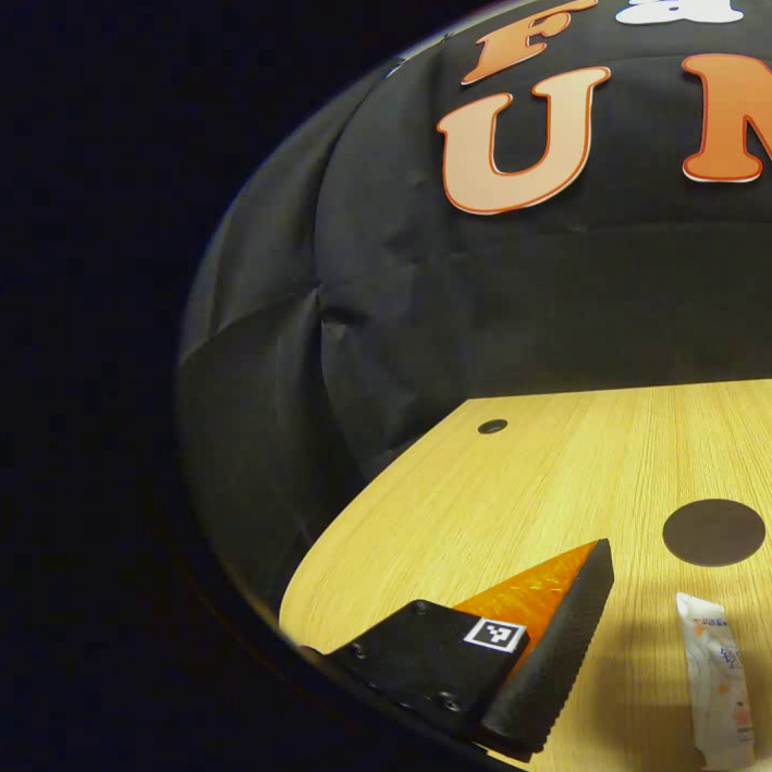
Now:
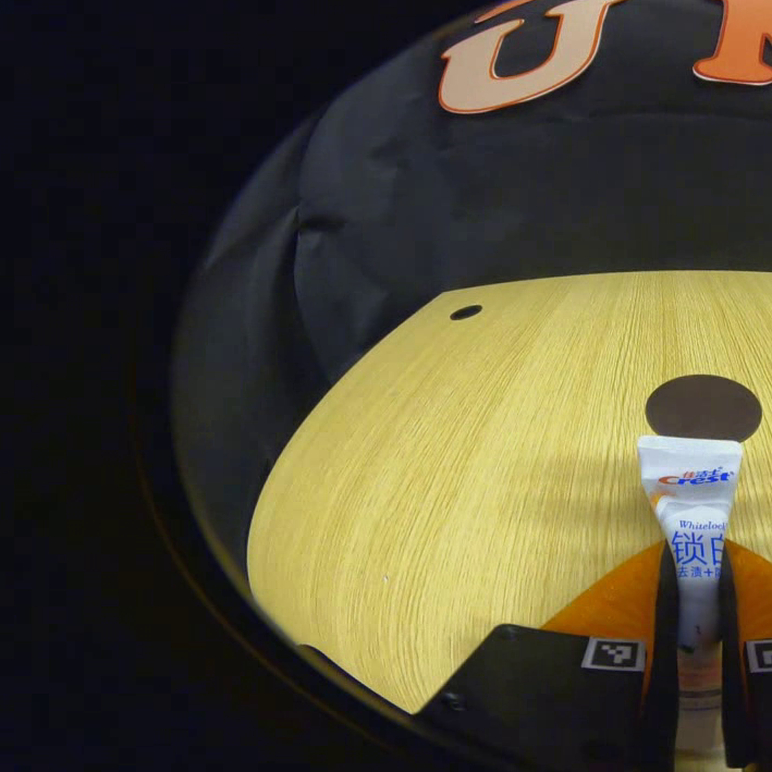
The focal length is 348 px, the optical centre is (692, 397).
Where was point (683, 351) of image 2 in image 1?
[695, 475]
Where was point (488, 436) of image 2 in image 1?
[524, 553]
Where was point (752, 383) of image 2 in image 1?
[758, 504]
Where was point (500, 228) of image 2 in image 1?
[520, 344]
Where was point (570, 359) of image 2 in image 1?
[593, 483]
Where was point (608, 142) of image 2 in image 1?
[613, 261]
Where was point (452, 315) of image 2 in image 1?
[480, 427]
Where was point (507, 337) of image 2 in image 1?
[534, 457]
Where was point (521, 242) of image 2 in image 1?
[541, 358]
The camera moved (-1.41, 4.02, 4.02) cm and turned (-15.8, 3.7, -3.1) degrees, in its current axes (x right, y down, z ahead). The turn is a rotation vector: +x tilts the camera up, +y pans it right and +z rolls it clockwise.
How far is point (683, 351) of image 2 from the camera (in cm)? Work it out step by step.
Match in image 1: (695, 475)
Lens distortion: too large to triangulate
Depth ≈ 33.0 cm
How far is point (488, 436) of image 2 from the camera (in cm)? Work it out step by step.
Match in image 1: (524, 553)
Lens distortion: too large to triangulate
Depth ≈ 23.3 cm
